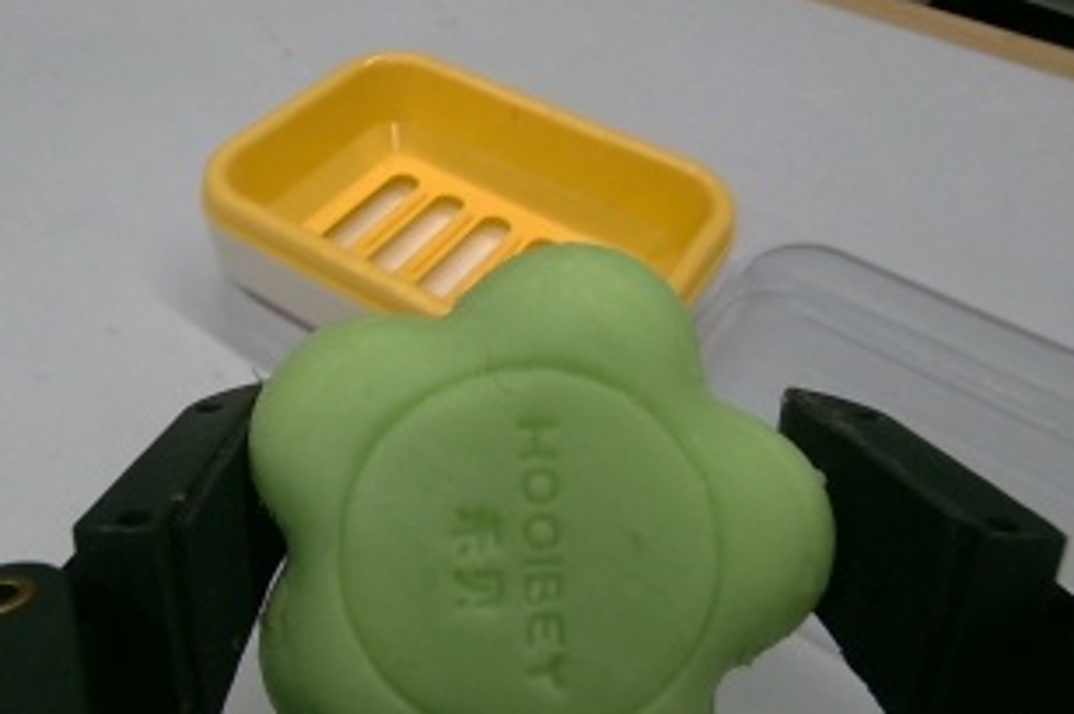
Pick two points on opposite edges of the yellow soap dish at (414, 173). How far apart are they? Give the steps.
Real size ≈ 13.3 cm
Edge pixels: (204, 198), (696, 166)
Size in pixels = √((696 - 204)² + (198 - 166)²) = 493 px
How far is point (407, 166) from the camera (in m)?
0.249
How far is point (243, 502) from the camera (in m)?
0.082
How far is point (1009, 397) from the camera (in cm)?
21.0
